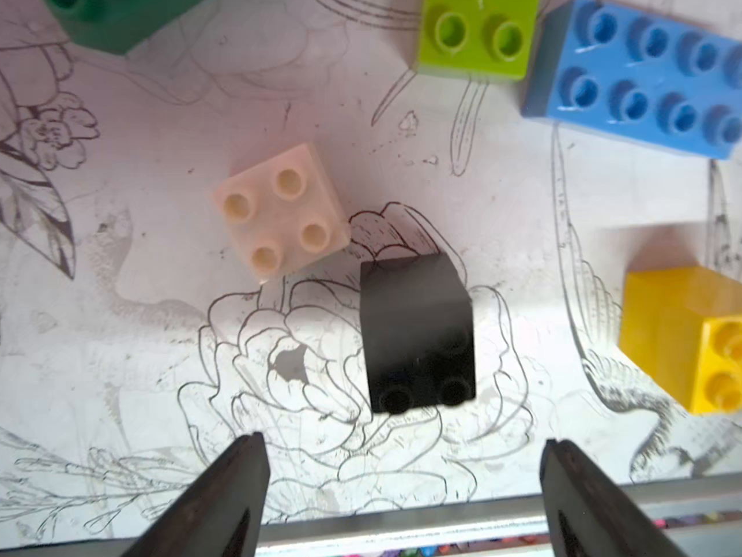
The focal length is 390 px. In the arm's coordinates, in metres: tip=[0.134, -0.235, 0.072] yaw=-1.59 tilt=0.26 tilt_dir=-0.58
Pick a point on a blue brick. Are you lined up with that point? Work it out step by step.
Blue brick: at (635, 75)
Spot straight below the gripper: (402, 417)
Error right in the picture ≈ 0.072 m
Error up in the picture ≈ 0.088 m
Picture right, in the arm's axes = (cos(yaw), sin(yaw)) = (cos(-1.59), sin(-1.59)) = (-0.019, -1.000)
Picture up, in the arm's axes = (-sin(yaw), cos(yaw)) = (1.000, -0.019)
Move = error right * picture right + error up * picture up = 0.072 * (-0.019, -1.000) + 0.088 * (1.000, -0.019) = (0.087, -0.074) m
New position = tip + move = (0.134, -0.235) + (0.087, -0.074) = (0.221, -0.309) m
Distance to move = sqrt(0.087^2 + (-0.074)^2) = 0.114 m
Lined up (within 0.02 m)? 0.114 >= 0.02, so no
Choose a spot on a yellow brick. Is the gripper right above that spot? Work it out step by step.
Yellow brick: at (711, 337)
Spot straight below the gripper: (402, 417)
Error right in the picture ≈ 0.095 m
Error up in the picture ≈ 0.017 m
Picture right, in the arm's axes = (cos(yaw), sin(yaw)) = (cos(-1.59), sin(-1.59)) = (-0.019, -1.000)
Picture up, in the arm's axes = (-sin(yaw), cos(yaw)) = (1.000, -0.019)
Move = error right * picture right + error up * picture up = 0.095 * (-0.019, -1.000) + 0.017 * (1.000, -0.019) = (0.015, -0.095) m
New position = tip + move = (0.134, -0.235) + (0.015, -0.095) = (0.149, -0.330) m
Distance to move = sqrt(0.015^2 + (-0.095)^2) = 0.096 m
Lined up (within 0.02 m)? 0.096 >= 0.02, so no
